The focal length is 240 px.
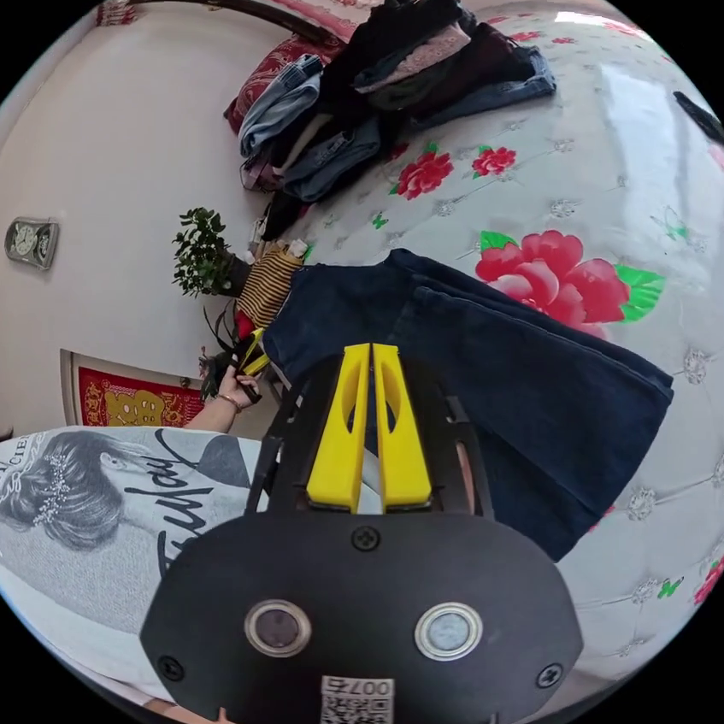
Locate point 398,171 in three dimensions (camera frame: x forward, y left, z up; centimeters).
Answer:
(39.8, -7.8, 39.1)

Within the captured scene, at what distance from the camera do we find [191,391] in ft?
4.507

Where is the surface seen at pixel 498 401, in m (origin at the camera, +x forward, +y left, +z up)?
(0.189, -0.119, -0.035)

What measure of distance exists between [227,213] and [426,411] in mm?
1422

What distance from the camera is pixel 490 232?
24.3 centimetres

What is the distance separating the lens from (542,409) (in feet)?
0.522

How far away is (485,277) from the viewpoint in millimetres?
242

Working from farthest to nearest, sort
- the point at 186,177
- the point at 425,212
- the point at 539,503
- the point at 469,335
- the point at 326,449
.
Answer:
the point at 186,177
the point at 425,212
the point at 469,335
the point at 539,503
the point at 326,449

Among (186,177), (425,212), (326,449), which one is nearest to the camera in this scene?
(326,449)

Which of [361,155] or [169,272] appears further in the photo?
[169,272]

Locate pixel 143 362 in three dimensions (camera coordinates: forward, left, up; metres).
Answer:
(1.015, 1.232, -0.019)

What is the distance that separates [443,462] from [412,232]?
36.4 cm

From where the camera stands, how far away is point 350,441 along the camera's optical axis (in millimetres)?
74

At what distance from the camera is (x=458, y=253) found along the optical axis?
0.893ft

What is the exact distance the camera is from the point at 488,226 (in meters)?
0.245

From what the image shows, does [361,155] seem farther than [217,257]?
No

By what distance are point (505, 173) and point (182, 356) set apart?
1536 millimetres

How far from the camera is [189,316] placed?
108.6cm

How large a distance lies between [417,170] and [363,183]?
0.179 m

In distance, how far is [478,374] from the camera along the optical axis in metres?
0.209

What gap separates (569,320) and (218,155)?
5.126ft

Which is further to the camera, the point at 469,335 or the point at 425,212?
the point at 425,212

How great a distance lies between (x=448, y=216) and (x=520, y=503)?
356mm
